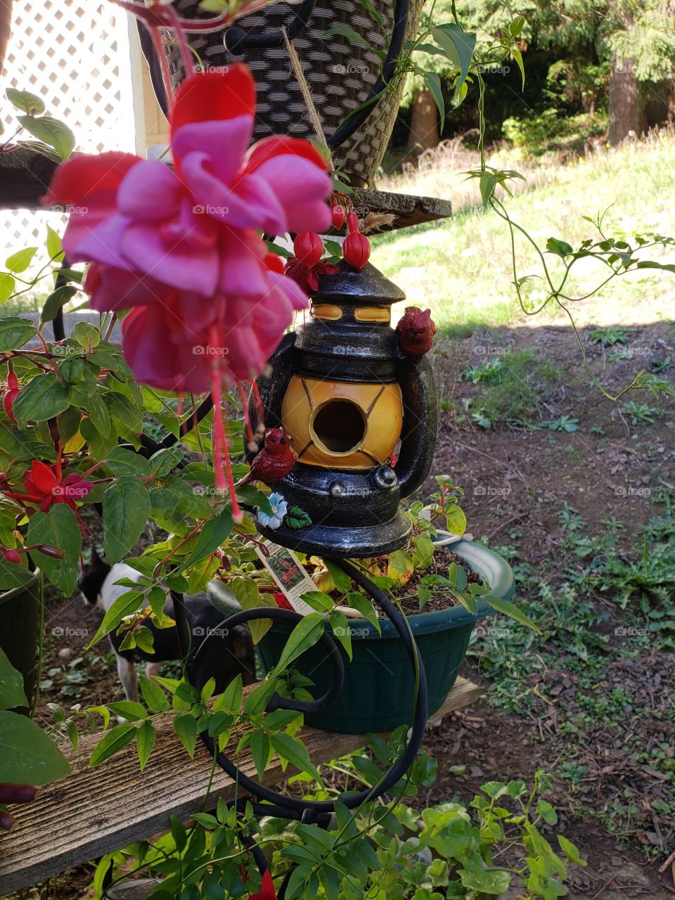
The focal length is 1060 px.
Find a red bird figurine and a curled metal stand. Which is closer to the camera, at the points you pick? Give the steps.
Red bird figurine: pixel (271, 460), depth ≈ 80.6 cm
Curled metal stand: pixel (334, 657), depth ≈ 90.1 cm
Compare the depths: 80.6 < 90.1
Closer: red bird figurine
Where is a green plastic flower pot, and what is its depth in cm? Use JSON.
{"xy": [389, 659], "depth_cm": 97.8}
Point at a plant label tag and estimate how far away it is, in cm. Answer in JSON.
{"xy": [288, 575], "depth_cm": 90.8}
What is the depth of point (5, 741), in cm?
63.3
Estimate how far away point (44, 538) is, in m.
0.677
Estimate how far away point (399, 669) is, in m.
0.985
